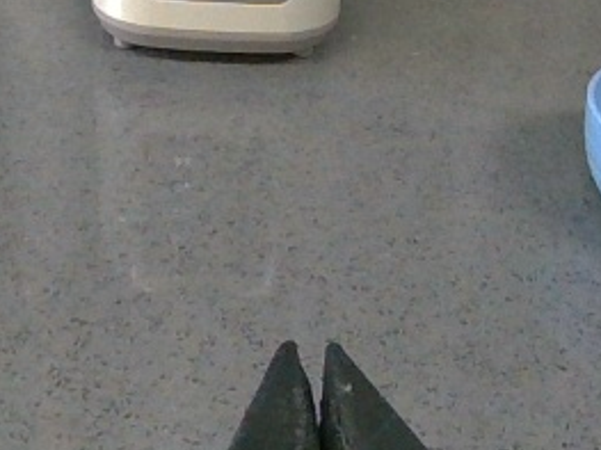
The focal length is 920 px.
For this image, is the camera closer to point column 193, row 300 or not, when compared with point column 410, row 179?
Yes.

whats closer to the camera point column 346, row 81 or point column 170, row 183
Point column 170, row 183.

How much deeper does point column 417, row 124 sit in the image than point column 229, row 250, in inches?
4.1 in.

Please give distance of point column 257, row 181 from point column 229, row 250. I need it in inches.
2.2 in.

